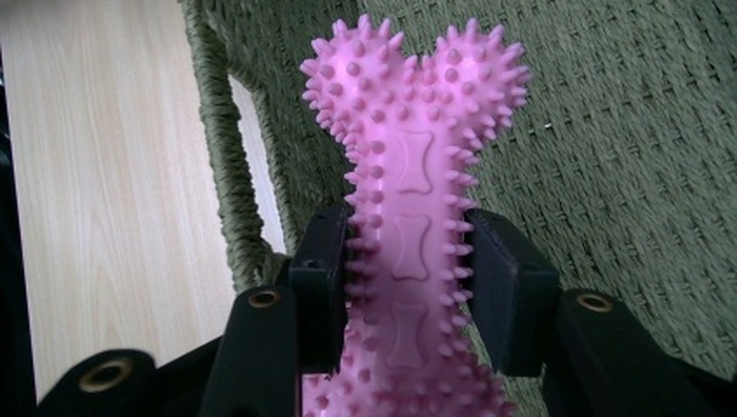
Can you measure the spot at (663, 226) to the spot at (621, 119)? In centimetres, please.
6.2 centimetres
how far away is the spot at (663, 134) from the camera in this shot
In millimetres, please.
202 millimetres
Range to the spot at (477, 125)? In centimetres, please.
8.1 centimetres
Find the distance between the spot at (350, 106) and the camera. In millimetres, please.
82 millimetres
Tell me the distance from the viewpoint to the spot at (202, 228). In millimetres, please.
259 millimetres
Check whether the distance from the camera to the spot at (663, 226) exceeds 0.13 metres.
Yes
